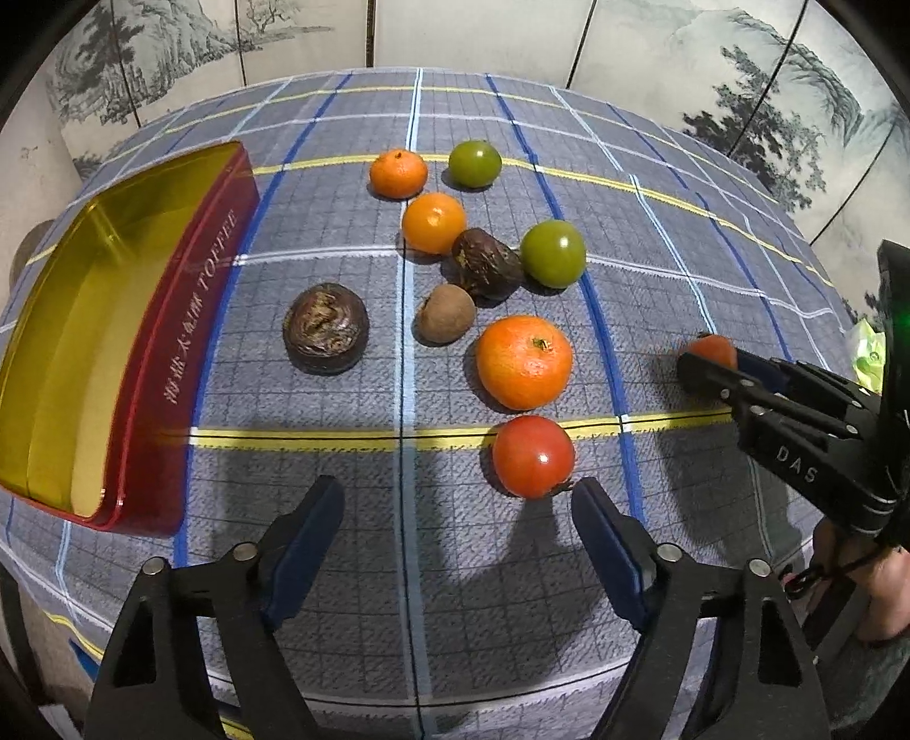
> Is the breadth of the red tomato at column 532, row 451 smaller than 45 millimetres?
yes
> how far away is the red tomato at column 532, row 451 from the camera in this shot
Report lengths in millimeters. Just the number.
119
